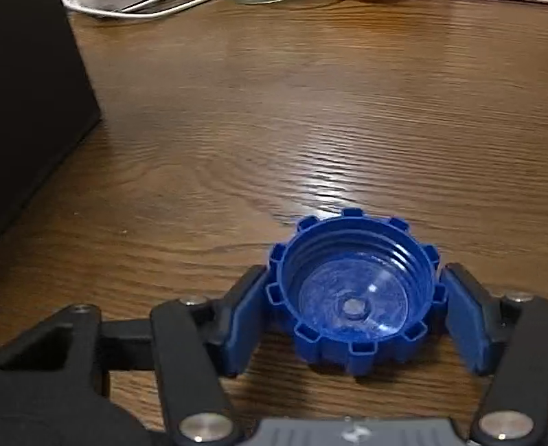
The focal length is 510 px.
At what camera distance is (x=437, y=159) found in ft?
0.70

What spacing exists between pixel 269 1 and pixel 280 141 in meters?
0.17

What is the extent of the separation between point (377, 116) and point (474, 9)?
0.15m

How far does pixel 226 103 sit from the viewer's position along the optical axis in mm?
264

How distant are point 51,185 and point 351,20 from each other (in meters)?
0.22

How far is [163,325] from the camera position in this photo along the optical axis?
0.10 m

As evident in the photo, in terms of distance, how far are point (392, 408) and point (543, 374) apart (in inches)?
3.03

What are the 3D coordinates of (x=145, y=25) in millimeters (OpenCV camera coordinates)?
(-99, -141, 353)

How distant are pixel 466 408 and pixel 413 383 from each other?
0.71 inches

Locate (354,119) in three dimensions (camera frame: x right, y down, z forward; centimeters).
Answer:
(3.8, -4.9, 24.1)

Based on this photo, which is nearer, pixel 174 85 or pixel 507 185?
pixel 507 185

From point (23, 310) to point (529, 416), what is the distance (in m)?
0.18

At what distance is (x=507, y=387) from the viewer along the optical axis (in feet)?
0.23

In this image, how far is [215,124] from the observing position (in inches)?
9.91

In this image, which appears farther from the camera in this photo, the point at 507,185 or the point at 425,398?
the point at 507,185

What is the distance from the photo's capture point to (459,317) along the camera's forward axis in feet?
0.41

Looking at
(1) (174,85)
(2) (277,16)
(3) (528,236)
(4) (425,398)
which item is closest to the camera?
(4) (425,398)

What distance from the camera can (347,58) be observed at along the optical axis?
0.28m

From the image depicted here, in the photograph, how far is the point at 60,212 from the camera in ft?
0.72

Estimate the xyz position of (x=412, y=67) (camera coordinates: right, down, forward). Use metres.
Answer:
(0.077, -0.087, 0.271)

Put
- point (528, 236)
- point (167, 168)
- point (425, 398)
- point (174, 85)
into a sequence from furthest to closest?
point (174, 85)
point (167, 168)
point (528, 236)
point (425, 398)

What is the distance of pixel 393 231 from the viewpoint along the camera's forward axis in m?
0.15

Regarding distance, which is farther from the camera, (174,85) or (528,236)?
(174,85)
